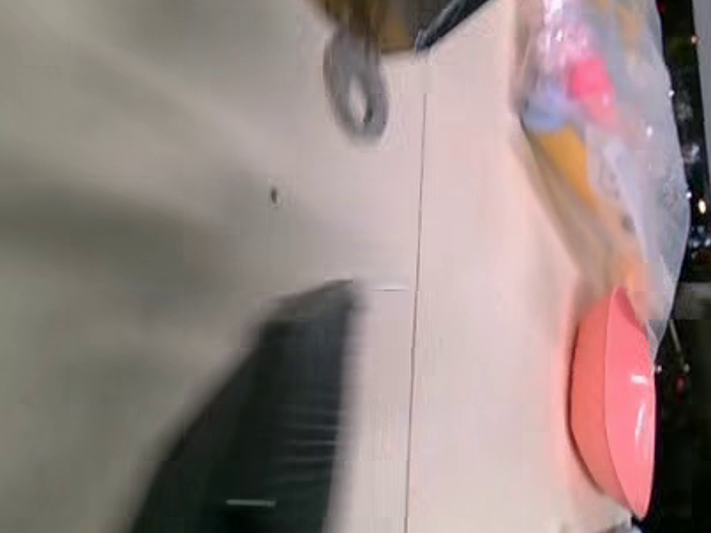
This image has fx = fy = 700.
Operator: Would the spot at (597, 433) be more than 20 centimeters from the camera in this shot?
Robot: yes
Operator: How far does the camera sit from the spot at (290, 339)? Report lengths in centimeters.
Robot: Roughly 8.1 centimeters from the viewpoint.
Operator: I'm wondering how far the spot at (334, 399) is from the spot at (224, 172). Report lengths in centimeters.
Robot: Estimated: 8.3 centimeters.
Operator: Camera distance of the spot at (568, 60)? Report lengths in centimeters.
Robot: I'd say 35.1 centimeters.
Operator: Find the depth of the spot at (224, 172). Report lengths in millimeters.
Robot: Somewhere near 153 millimeters.
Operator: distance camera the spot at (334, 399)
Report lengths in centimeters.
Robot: Around 8.2 centimeters.
